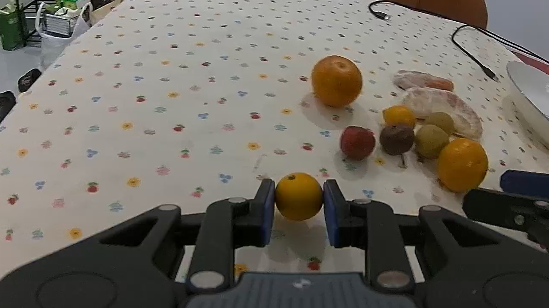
### Would sliding the small orange near (462, 161) a little rightward in the image bring it nearer to the large orange near (336, 76)?
A) no
B) yes
A)

### Would the red fruit near (357, 142) take up less room on the table than the large orange near (336, 76)?
A) yes
B) no
A)

### If the large orange near (336, 76) were exchanged with the small orange near (462, 161), would the large orange near (336, 76) have to travel leftward in the camera's view?
A) no
B) yes
A)

### Which way must the camera pan, right or left, for the red fruit near (357, 142) to arrive at the middle of the frame?
A) left
B) right
B)

### Which side of the red fruit near (357, 142) do I nudge, right or left, so it ends up farther from the middle of the image?
A) left
B) right
A)

### If your backpack had only a little room left, which would be easier to squeeze in: the red fruit near (357, 142) or the large orange near (336, 76)?
A) the large orange
B) the red fruit
B)

